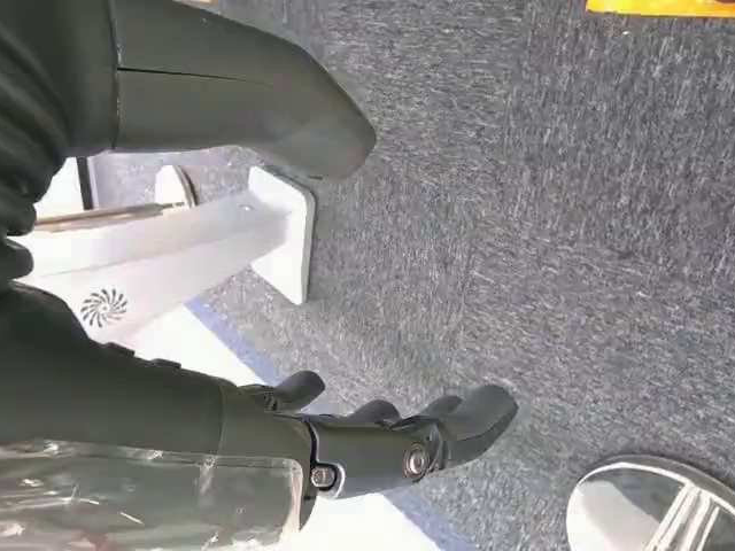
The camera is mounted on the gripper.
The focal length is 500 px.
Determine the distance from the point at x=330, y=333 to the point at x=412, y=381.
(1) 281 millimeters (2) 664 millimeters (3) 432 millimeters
(1) 281 millimeters
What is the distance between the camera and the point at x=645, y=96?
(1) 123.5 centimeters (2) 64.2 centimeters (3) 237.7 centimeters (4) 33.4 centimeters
(2) 64.2 centimeters
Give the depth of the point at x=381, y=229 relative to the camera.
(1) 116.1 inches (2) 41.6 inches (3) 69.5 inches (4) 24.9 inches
(2) 41.6 inches
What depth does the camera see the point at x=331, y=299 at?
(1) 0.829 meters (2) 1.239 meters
(2) 1.239 meters
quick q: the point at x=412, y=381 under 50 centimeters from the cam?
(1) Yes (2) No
(2) No
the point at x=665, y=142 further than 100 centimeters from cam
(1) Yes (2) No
(2) No
